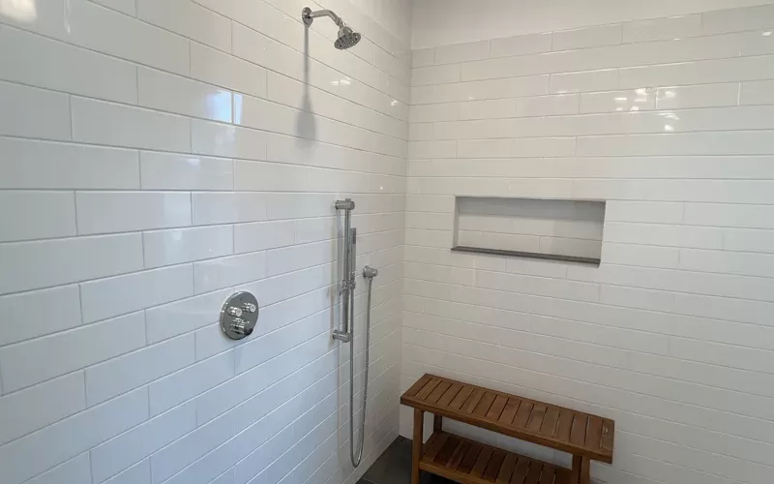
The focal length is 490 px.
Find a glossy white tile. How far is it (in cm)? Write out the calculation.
Pixel: (129, 126)
Edges: (73, 117), (190, 136)
Apparent size = sqrt((190 - 73)**2 + (136 - 117)**2) = 119 px
True size ~ 29.6 cm
Distance = focal length * true size / apparent size = 490 * 29.6 / 119 = 121.9 cm
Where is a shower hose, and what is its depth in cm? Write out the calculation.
Pixel: (365, 389)
Edges: (353, 465), (367, 277)
Apparent size = sqrt((367 - 353)**2 + (465 - 277)**2) = 189 px
True size ~ 89.1 cm
Distance = focal length * true size / apparent size = 490 * 89.1 / 189 = 231.0 cm
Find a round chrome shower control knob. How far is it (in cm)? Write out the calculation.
Pixel: (239, 316)
Edges: (232, 339), (247, 292)
Apparent size = sqrt((247 - 232)**2 + (339 - 292)**2) = 49 px
True size ~ 15.4 cm
Distance = focal length * true size / apparent size = 490 * 15.4 / 49 = 154.0 cm
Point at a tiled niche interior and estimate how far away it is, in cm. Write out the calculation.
Pixel: (530, 227)
Edges: (455, 224), (602, 231)
Apparent size = sqrt((602 - 455)**2 + (231 - 224)**2) = 147 px
True size ~ 72.7 cm
Distance = focal length * true size / apparent size = 490 * 72.7 / 147 = 242.3 cm
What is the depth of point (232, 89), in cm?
148.3
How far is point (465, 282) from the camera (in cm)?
248.7
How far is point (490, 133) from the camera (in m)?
2.357
